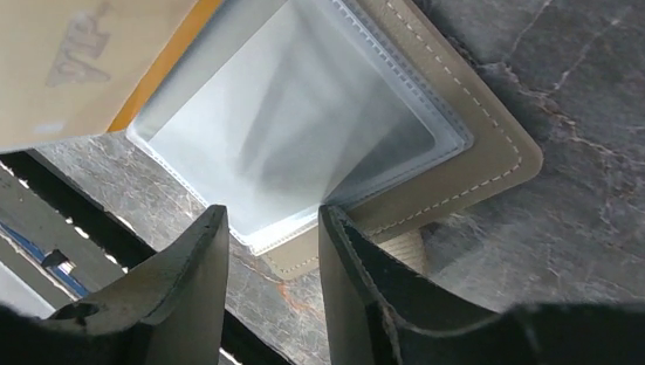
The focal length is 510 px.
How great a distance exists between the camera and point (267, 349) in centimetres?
23.6

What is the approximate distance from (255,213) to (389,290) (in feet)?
0.294

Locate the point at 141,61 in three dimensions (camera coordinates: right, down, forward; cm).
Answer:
(-4.5, -3.0, 12.1)

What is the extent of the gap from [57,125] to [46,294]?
0.785 feet

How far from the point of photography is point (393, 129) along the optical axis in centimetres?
12.7

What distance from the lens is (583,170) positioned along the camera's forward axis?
11.4 centimetres

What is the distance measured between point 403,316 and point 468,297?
0.087 m

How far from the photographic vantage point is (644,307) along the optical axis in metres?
0.036

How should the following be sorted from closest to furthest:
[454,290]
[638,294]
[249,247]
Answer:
1. [638,294]
2. [454,290]
3. [249,247]

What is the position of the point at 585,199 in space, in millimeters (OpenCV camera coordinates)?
(58, 4, 118)

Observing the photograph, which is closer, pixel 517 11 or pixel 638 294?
pixel 517 11

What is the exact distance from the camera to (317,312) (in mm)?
193

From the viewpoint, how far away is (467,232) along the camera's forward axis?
0.138 meters

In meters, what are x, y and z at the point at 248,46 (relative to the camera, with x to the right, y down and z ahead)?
(-0.020, -0.036, 0.132)

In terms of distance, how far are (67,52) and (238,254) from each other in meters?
0.111

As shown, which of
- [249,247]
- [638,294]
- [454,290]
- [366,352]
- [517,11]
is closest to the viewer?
[366,352]

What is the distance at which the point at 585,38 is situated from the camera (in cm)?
9.8

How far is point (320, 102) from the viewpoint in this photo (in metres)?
0.132

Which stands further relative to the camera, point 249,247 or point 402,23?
point 249,247

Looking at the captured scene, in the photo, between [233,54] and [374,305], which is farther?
[233,54]

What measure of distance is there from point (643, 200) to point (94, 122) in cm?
13.7

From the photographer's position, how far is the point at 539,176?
0.392 ft

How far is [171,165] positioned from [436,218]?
0.306 feet
